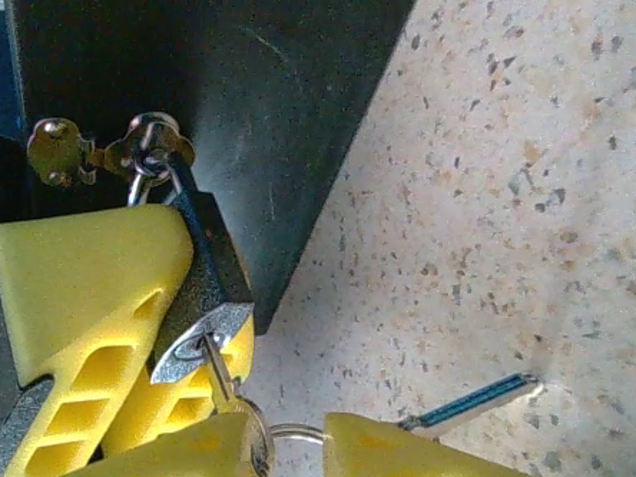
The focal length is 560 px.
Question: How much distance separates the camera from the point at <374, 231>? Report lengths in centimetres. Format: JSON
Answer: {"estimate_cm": 15.1}

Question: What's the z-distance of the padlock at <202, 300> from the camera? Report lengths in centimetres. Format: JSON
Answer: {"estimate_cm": 10.9}

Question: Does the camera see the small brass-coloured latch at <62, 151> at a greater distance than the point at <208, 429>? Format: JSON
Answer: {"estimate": true}

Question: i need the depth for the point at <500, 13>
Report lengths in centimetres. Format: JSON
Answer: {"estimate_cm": 10.4}

